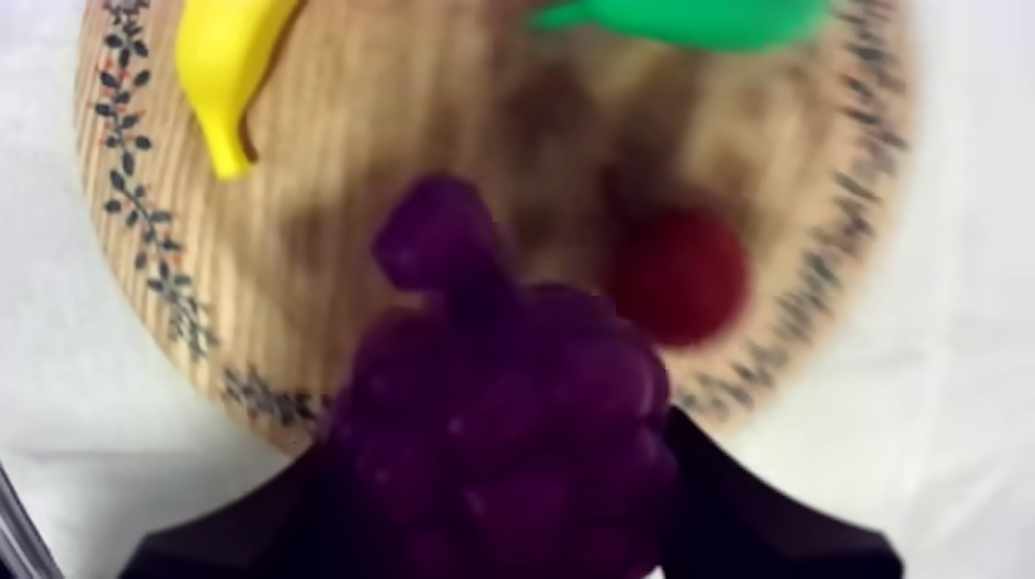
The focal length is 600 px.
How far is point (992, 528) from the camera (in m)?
0.30
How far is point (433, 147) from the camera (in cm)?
18.4
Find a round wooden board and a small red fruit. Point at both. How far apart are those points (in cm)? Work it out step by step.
Round wooden board: at (308, 153), depth ≈ 18.0 cm
Small red fruit: at (678, 274), depth ≈ 16.9 cm
Gap in the image plane ≈ 12.1 cm
Depth gap = 18.0 − 16.9 = 1.1 cm
Straight-line distance = √(gap in the image plane² + depth gap²) = √(12.1² + 1.1²) = 12.1 cm
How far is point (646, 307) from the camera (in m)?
0.17
